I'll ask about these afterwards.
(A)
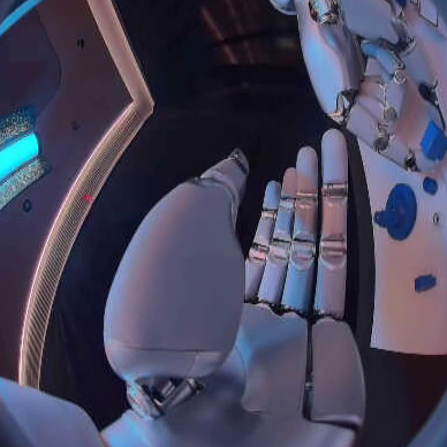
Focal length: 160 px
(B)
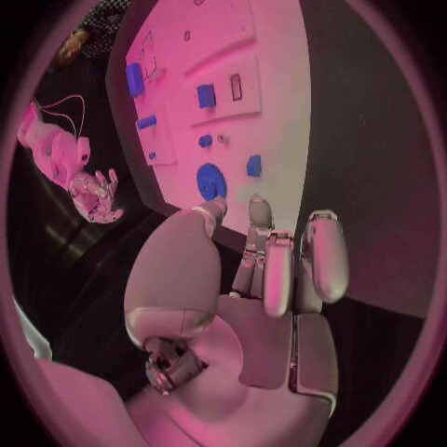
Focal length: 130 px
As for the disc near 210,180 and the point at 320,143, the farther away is the disc near 210,180.
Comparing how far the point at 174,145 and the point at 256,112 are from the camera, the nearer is the point at 256,112.
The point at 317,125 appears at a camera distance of 0.093 m.
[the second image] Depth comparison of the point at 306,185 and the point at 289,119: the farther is the point at 306,185.
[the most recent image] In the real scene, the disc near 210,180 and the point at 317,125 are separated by 0.161 m, point to point.
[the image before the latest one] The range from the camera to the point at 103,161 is 1.027 m.
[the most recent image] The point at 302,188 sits 0.137 m from the camera.
